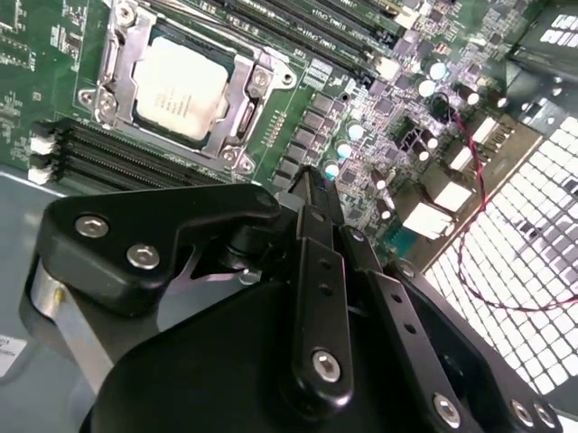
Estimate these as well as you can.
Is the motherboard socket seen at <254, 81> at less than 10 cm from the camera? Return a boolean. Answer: false
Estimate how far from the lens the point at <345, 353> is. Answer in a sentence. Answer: It's 7 cm away.
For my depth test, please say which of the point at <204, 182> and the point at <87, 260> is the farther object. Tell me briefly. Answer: Farther: the point at <204, 182>
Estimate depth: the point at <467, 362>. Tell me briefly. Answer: 9 cm.
